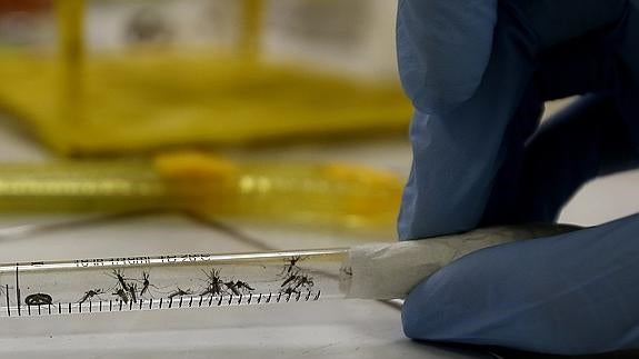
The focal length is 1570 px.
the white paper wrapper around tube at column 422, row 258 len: 5 cm
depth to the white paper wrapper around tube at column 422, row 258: 29 cm
